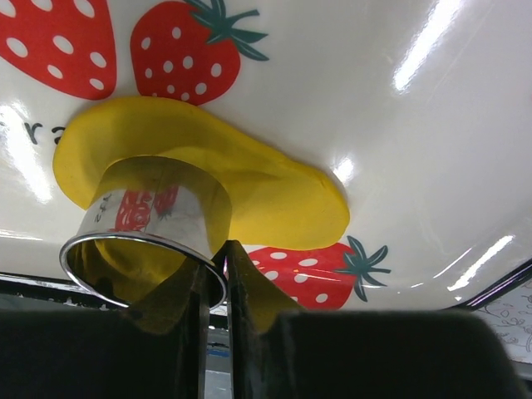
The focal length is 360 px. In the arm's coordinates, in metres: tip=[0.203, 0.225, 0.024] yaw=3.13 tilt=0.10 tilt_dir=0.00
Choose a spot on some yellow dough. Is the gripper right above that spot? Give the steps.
Yellow dough: at (288, 205)
Spot straight below the gripper: (218, 248)
Offset right in the image ≈ 0.028 m
Offset up in the image ≈ 0.012 m
Image right, in the arm's axes = (cos(yaw), sin(yaw)) = (cos(3.13), sin(3.13)) = (-1.000, 0.012)
Image up, in the arm's axes = (-sin(yaw), cos(yaw)) = (-0.012, -1.000)
Move = offset right * image right + offset up * image up = 0.028 * (-1.000, 0.012) + 0.012 * (-0.012, -1.000) = (-0.028, -0.012) m
Target = tip + move = (0.203, 0.225) + (-0.028, -0.012) = (0.175, 0.213) m
Length of the move = sqrt((-0.028)^2 + (-0.012)^2) = 0.030 m
Lined up (within 0.02 m)? 0.030 >= 0.02, so no
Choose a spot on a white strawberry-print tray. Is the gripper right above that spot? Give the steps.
White strawberry-print tray: at (406, 93)
Spot straight below the gripper: (218, 248)
Offset right in the image ≈ 0.057 m
Offset up in the image ≈ 0.064 m
Image right, in the arm's axes = (cos(yaw), sin(yaw)) = (cos(3.13), sin(3.13)) = (-1.000, 0.012)
Image up, in the arm's axes = (-sin(yaw), cos(yaw)) = (-0.012, -1.000)
Move = offset right * image right + offset up * image up = 0.057 * (-1.000, 0.012) + 0.064 * (-0.012, -1.000) = (-0.058, -0.063) m
Target = tip + move = (0.203, 0.225) + (-0.058, -0.063) = (0.145, 0.162) m
Length of the move = sqrt((-0.058)^2 + (-0.063)^2) = 0.086 m
Lined up (within 0.02 m)? 0.086 >= 0.02, so no
